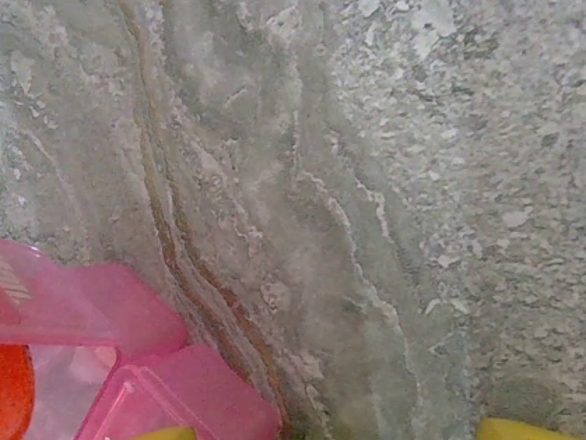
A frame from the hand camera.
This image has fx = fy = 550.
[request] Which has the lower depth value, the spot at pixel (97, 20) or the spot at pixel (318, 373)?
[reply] the spot at pixel (318, 373)
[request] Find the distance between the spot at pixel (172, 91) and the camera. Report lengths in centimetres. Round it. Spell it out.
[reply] twelve centimetres
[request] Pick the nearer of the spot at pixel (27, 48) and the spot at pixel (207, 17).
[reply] the spot at pixel (207, 17)
